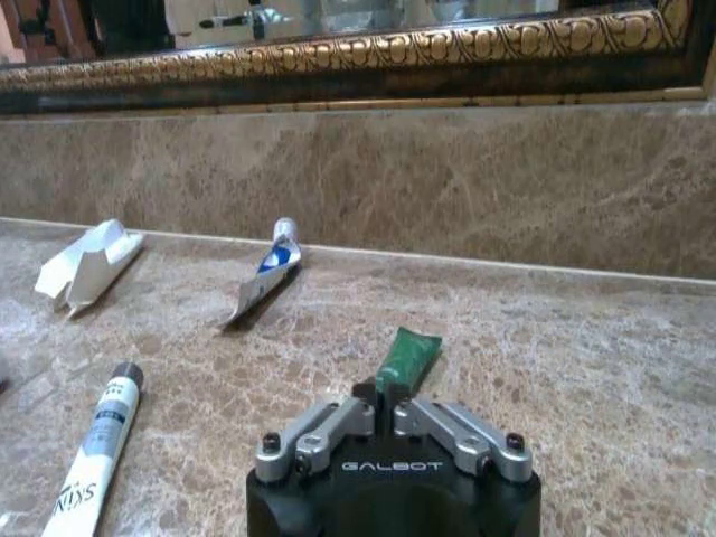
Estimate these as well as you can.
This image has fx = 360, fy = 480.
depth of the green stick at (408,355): 27.4 centimeters.
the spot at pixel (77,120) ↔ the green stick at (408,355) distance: 54.4 centimeters.
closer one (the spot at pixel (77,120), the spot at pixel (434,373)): The spot at pixel (434,373).
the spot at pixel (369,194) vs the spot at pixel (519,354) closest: The spot at pixel (519,354).
